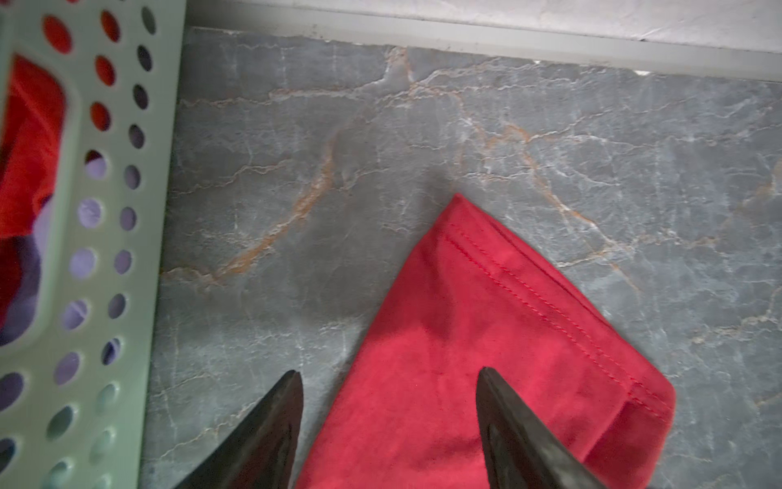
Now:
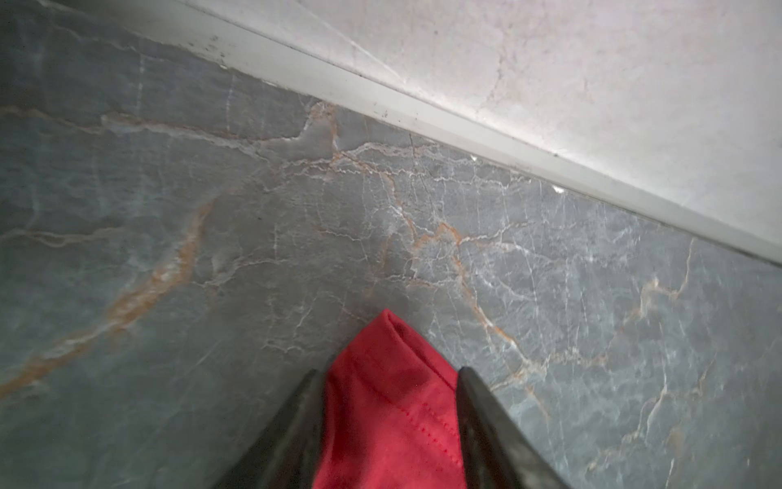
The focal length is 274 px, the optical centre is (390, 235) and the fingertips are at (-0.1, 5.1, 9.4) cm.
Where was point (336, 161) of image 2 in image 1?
[413, 91]
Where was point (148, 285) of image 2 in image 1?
[310, 191]
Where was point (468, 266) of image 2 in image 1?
[539, 159]
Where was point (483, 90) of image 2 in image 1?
out of view
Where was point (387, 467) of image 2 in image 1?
[476, 310]
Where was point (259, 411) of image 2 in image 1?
[385, 269]
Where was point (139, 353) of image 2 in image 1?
[313, 231]
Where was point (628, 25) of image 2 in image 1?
out of view
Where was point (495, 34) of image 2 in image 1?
out of view
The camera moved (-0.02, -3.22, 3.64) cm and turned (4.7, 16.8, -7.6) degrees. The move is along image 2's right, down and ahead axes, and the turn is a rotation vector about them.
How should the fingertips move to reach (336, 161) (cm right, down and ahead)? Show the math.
In image 1: (413, 91)
Lens distortion: small, but non-square pixels can throw off triangulation
Depth by eye ≈ 11.8 cm
Right of the camera ≈ -2.3 cm
Down from the camera ≈ -3.0 cm
From the fingertips = (right, down, depth) − fingertips = (-2.3, -3.0, 11.8) − (-0.1, 5.1, 9.4) = (-2.2, -8.1, 2.4) cm
Between the fingers? no
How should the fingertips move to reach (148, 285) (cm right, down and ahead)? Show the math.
In image 1: (310, 191)
Lens distortion: small, but non-square pixels can throw off triangulation
Depth by eye ≈ 8.6 cm
Right of the camera = (x − centre x) × depth ÷ focal length = (148 − 390) × 8.6 ÷ 274 = -7.6 cm
Down from the camera = (y − centre y) × depth ÷ focal length = (285 − 235) × 8.6 ÷ 274 = 1.6 cm
From the fingertips = (right, down, depth) − fingertips = (-7.6, 1.6, 8.6) − (-0.1, 5.1, 9.4) = (-7.5, -3.5, -0.8) cm
Between the fingers? no
